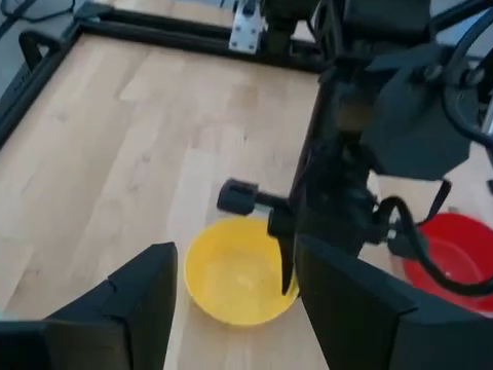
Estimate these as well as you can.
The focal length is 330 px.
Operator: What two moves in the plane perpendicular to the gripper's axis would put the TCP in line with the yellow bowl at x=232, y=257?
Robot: 25 millimetres to the right, 155 millimetres down
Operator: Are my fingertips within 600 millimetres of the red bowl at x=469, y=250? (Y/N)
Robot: Y
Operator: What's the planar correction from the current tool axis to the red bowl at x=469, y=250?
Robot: 323 millimetres to the right, 158 millimetres down
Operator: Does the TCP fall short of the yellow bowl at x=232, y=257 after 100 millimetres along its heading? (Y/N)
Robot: Y
